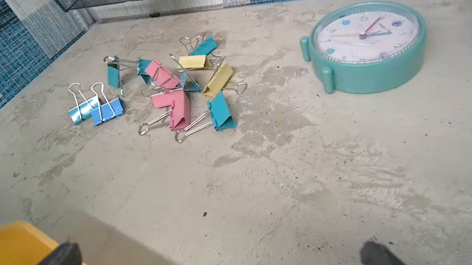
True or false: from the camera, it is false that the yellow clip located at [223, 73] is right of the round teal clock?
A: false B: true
B
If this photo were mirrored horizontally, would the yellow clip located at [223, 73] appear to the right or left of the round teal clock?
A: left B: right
B
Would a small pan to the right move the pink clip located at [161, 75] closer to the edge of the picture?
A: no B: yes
B
